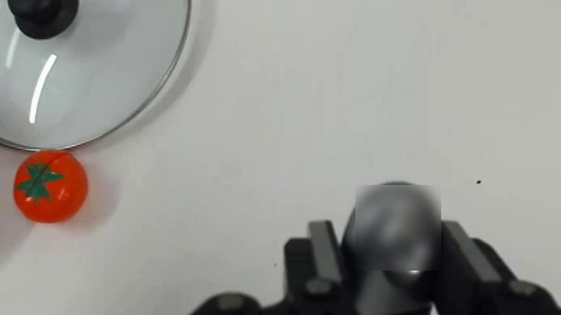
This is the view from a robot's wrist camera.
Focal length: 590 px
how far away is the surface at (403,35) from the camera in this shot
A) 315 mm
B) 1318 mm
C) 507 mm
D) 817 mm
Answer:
C)
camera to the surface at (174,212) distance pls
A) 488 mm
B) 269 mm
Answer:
A)
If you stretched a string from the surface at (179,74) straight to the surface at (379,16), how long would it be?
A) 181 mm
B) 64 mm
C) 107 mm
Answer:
A)
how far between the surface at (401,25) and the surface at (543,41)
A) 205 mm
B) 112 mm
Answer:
B)
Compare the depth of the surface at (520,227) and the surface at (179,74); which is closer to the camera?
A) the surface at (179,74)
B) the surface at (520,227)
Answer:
B)
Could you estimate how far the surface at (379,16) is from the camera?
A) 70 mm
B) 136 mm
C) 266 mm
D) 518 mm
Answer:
D)
